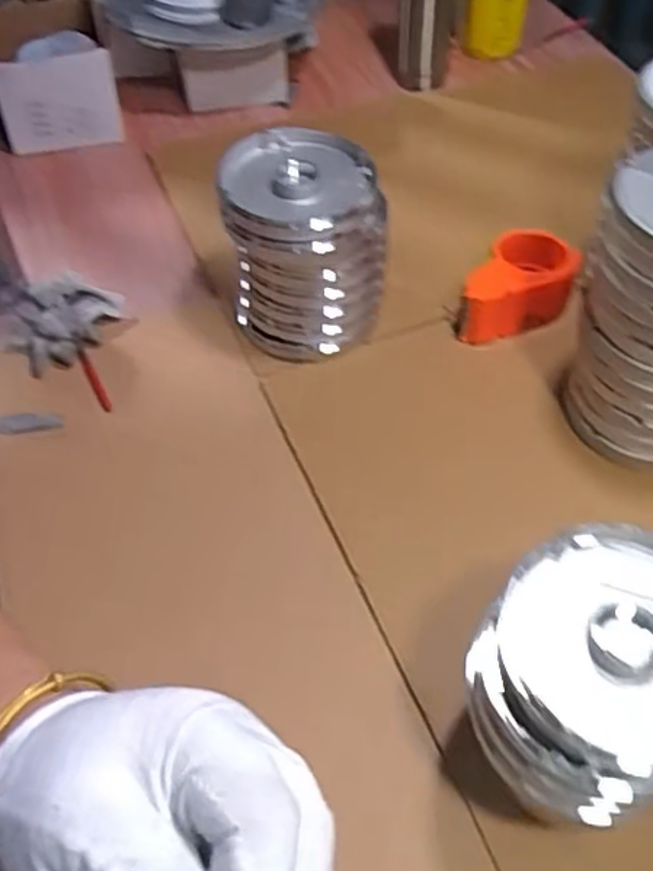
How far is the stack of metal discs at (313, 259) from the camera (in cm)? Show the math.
Edge pixels: (301, 128), (301, 363)
Actual span ≈ 22.4 cm
Apparent span = 363 - 128 = 235 px
Focal length ≈ 830 px
Distance from the camera = focal length · actual span / apparent span = 830 · 22.4 / 235 = 79.1 cm
